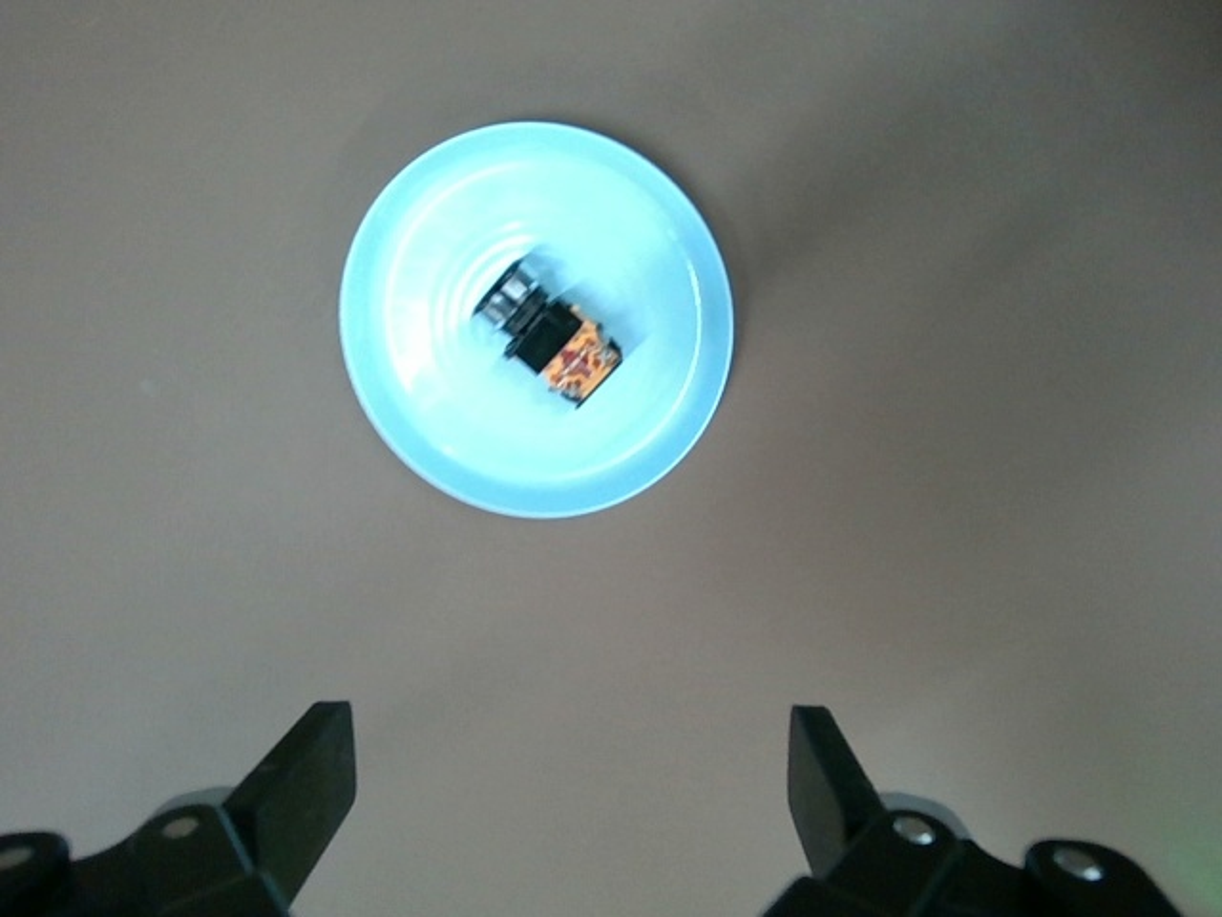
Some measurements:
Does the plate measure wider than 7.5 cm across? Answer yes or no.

Yes

